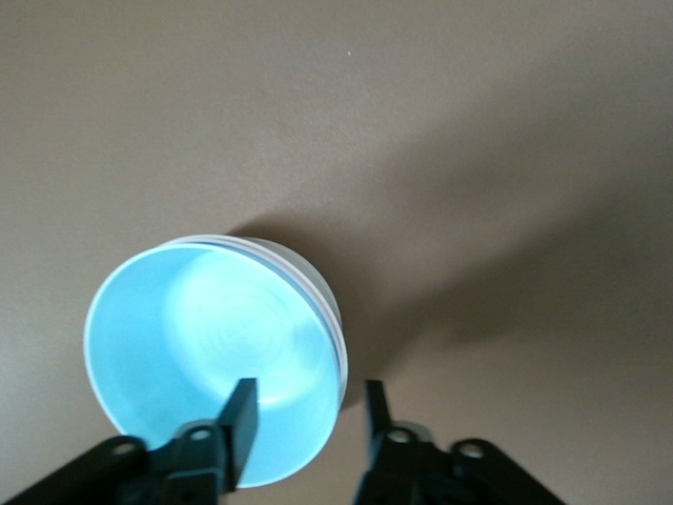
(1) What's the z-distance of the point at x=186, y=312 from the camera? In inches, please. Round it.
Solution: 9in
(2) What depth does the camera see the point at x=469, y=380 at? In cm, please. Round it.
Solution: 22cm
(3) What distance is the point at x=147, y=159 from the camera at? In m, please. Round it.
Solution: 0.22m
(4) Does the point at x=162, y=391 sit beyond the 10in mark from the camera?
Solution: No
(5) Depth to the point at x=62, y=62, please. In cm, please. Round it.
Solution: 22cm
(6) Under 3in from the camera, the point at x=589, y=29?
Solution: No
